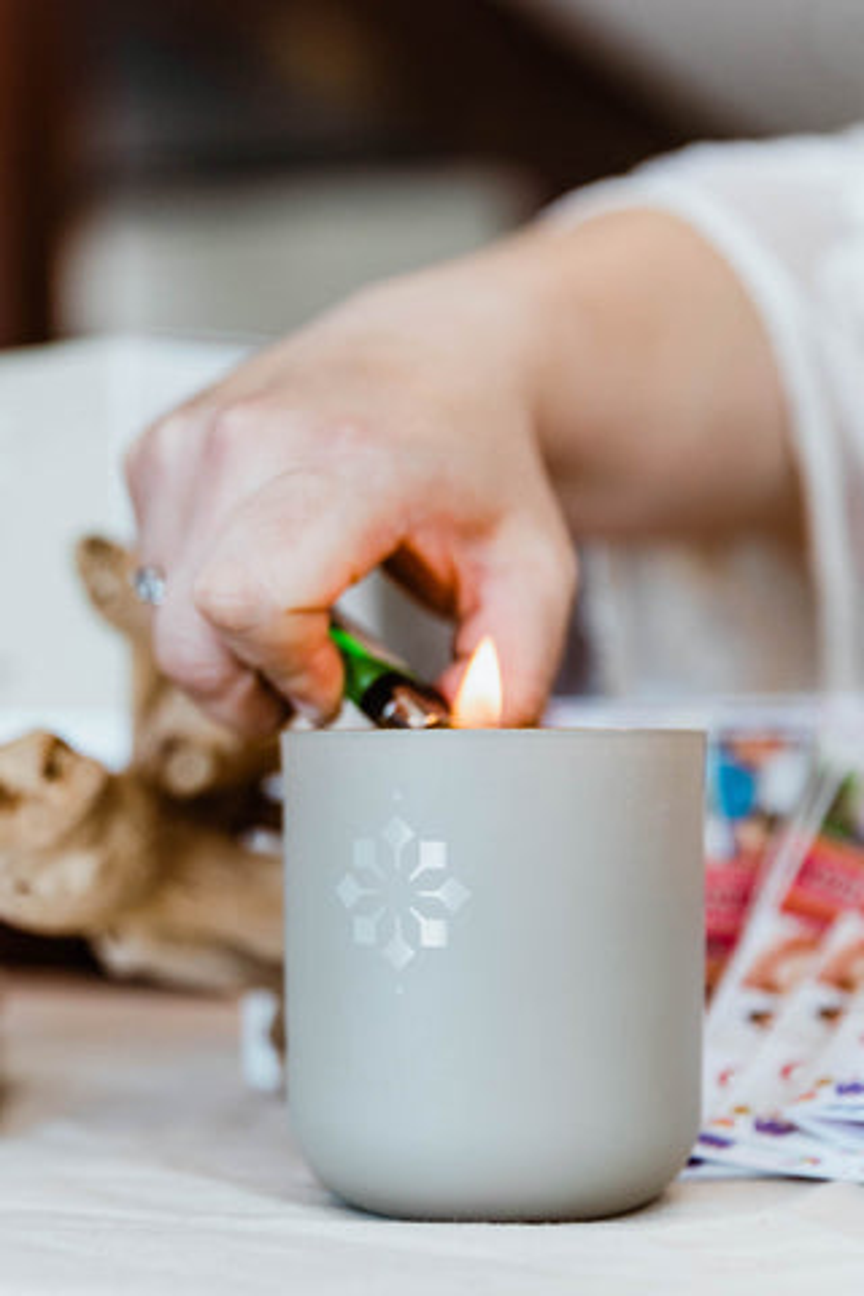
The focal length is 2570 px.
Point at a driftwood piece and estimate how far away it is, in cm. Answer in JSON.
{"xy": [157, 700], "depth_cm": 63.7}
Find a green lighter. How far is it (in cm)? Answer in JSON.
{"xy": [384, 687], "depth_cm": 55.3}
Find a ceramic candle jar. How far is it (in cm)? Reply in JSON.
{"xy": [495, 967], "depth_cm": 47.7}
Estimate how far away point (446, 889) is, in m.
0.477
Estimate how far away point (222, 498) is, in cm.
54.8
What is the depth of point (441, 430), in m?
0.564
